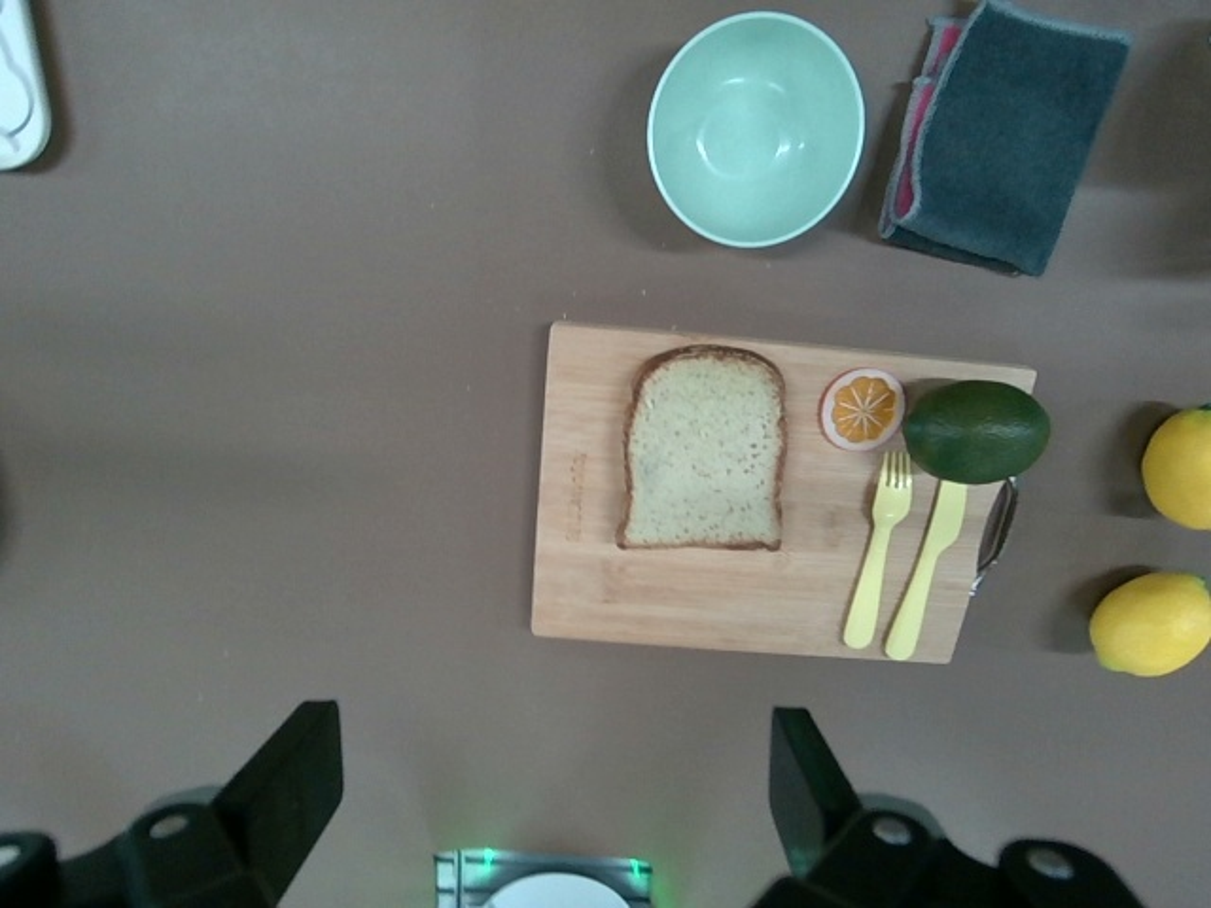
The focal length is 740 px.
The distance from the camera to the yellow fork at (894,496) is 20.1 inches.
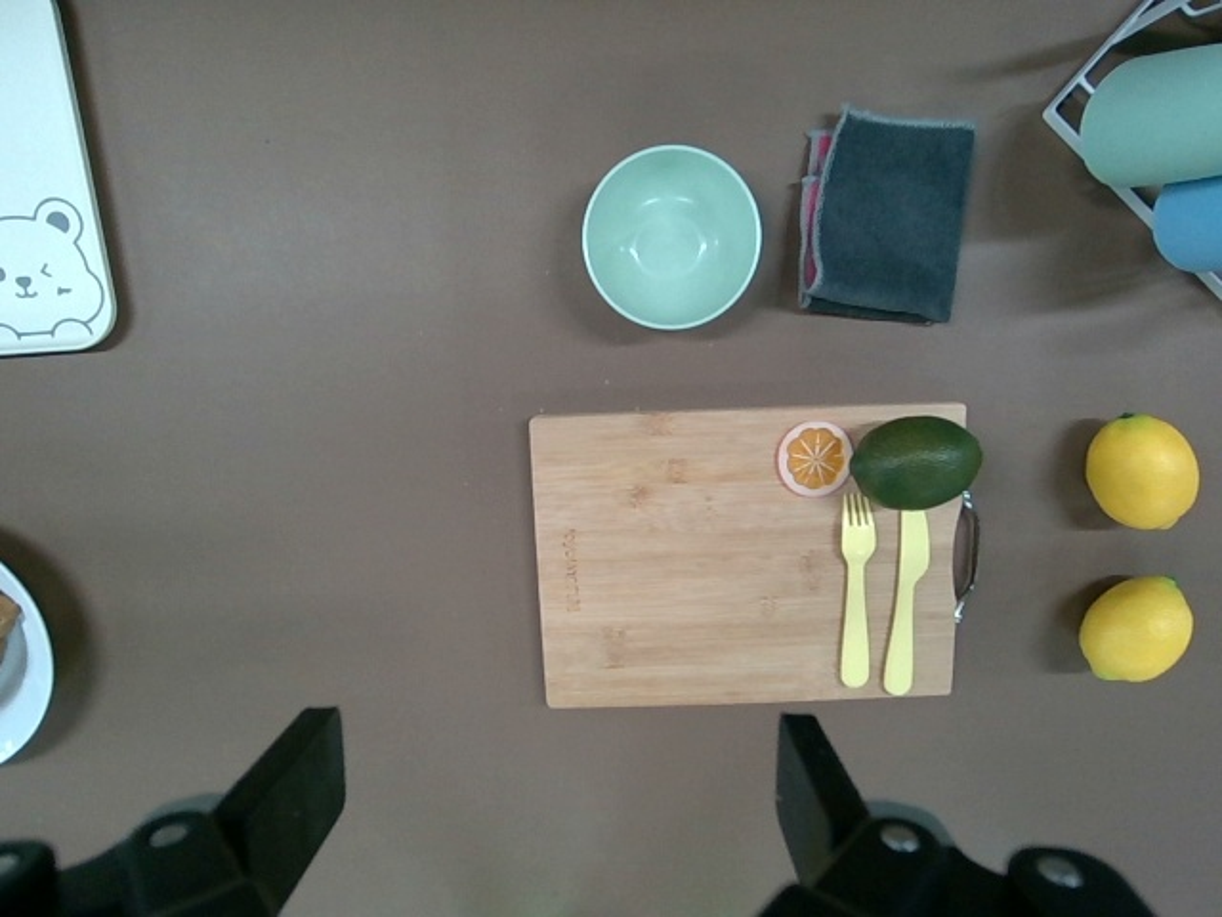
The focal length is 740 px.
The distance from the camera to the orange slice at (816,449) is 21.8 inches.
